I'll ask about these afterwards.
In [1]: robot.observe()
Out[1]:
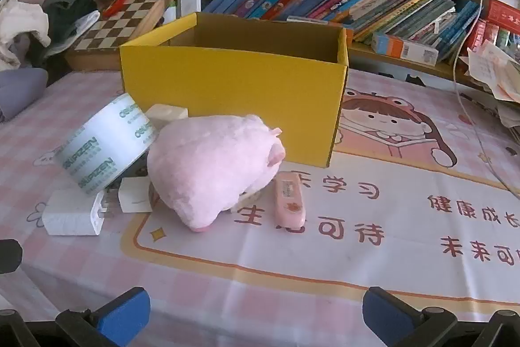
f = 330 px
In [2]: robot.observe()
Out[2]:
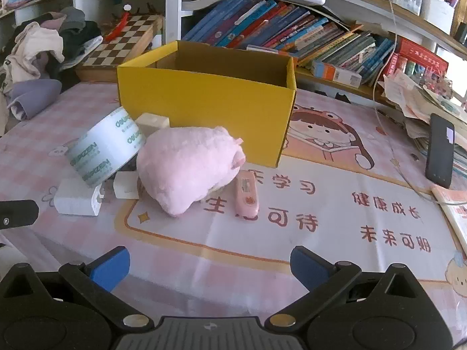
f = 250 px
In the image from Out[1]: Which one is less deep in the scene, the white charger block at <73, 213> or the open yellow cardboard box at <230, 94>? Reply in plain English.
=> Looks like the white charger block.
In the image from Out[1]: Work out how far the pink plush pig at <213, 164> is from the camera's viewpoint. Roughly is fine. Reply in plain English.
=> Depth: 0.23 m.
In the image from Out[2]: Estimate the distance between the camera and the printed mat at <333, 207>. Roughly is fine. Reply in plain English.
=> 0.30 m or so.
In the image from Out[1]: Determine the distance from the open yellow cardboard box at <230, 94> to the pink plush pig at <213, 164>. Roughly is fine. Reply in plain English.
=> Around 0.12 m, point to point.
